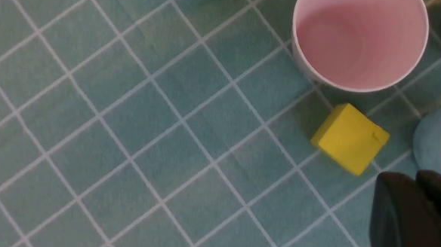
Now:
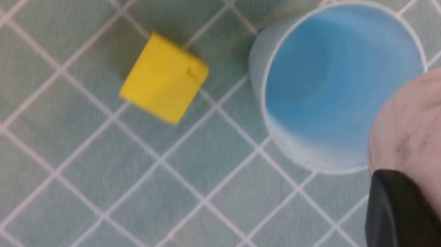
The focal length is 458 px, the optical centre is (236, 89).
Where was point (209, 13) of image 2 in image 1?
[383, 96]
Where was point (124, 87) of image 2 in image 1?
[323, 139]
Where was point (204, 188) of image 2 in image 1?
[363, 243]
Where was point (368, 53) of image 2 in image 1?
out of view
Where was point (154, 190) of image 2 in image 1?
[321, 236]
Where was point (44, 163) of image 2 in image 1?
[240, 197]
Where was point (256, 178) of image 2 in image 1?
hidden
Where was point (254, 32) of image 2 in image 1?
[419, 115]
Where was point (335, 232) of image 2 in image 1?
out of view
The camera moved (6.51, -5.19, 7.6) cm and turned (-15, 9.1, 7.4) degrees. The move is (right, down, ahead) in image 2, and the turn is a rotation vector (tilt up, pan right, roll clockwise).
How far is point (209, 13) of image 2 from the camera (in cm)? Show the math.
In image 1: (383, 96)
Lens distortion: small
Without the rotation = (383, 96) rotated by (15, -9.1, -7.4) degrees = (301, -39)
Disparity in x = 301 - 209 = 92 px
Pixels from centre = 301 - 236 = 65 px
Depth = (focal length * move right - pixels from centre * move ahead) / disparity = (458 * 6.51 - 65 * 7.6) / 92 = (2981.58 - 494) / 92 = 2487.58 / 92 = 27.0 cm
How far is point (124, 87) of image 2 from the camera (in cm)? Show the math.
In image 1: (323, 139)
Lens distortion: small
Without the rotation = (323, 139) rotated by (15, -9.1, -7.4) degrees = (247, 12)
Disparity in x = 247 - 124 = 123 px
Pixels from centre = 247 - 236 = 11 px
Depth = (focal length * move right - pixels from centre * move ahead) / disparity = (458 * 6.51 - 11 * 7.6) / 123 = (2981.58 - 83.6) / 123 = 2897.98 / 123 = 23.6 cm
